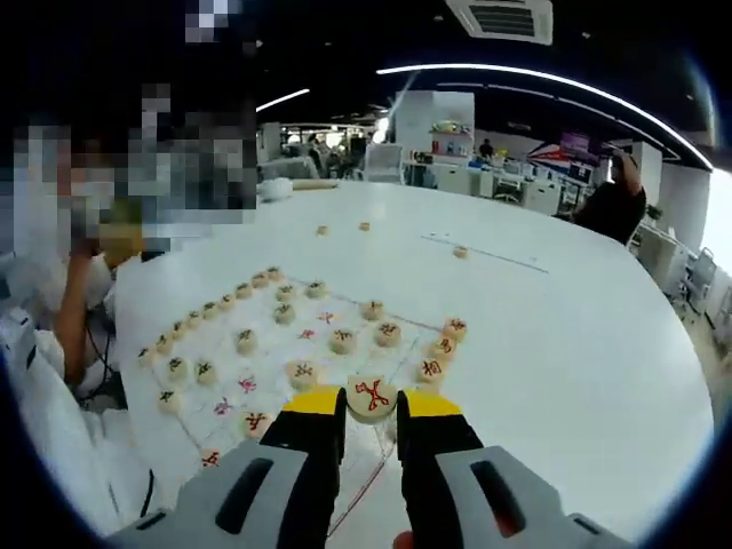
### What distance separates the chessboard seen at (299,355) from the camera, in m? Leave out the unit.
0.23

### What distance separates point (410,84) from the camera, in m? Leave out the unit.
3.77

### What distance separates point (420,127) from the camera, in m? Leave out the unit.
4.08

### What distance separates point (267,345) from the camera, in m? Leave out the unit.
0.24

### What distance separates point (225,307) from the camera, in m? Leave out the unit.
0.29

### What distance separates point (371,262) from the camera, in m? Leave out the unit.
0.41

